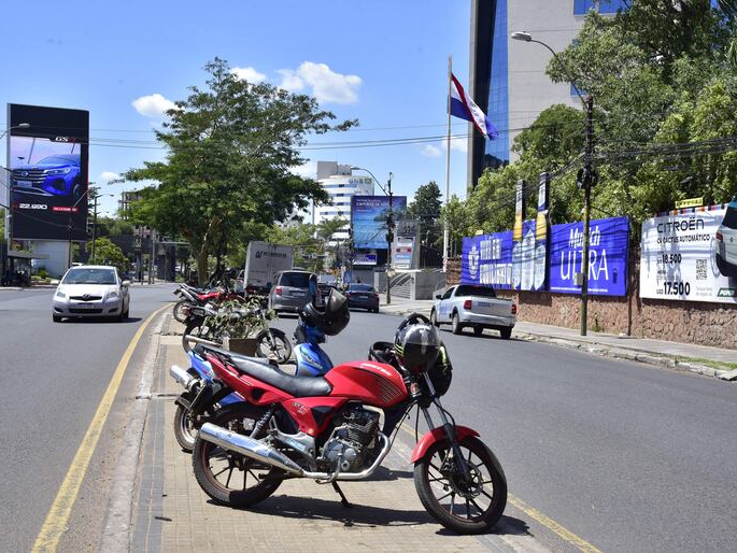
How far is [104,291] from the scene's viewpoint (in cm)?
2304

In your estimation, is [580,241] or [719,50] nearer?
[580,241]

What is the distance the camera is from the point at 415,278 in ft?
233

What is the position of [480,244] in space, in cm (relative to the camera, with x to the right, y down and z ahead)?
(571, -162, 4293)

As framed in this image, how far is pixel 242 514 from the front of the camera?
5649 mm

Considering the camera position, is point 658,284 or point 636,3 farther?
point 636,3

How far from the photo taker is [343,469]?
545cm

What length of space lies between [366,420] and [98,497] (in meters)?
2.12

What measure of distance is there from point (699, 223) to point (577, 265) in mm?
7921

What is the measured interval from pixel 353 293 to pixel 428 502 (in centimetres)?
3778

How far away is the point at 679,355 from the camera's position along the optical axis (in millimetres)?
19324

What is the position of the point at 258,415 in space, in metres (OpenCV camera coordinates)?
(-0.76, 0.97, 5.83)

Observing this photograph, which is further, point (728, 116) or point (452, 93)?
point (452, 93)

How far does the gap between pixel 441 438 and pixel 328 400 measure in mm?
773

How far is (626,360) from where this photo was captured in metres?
19.9

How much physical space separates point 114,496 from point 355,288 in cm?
3863

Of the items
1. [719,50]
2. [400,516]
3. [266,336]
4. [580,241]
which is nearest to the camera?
[400,516]

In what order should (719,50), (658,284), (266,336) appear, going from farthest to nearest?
(719,50)
(658,284)
(266,336)

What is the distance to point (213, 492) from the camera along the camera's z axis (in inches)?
229

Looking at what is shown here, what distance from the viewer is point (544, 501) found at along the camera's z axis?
6.32 m

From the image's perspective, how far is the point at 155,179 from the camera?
41.9m

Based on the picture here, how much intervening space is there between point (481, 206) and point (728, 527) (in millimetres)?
46041

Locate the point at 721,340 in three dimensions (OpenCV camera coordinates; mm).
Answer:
(9124, 1655, 21760)
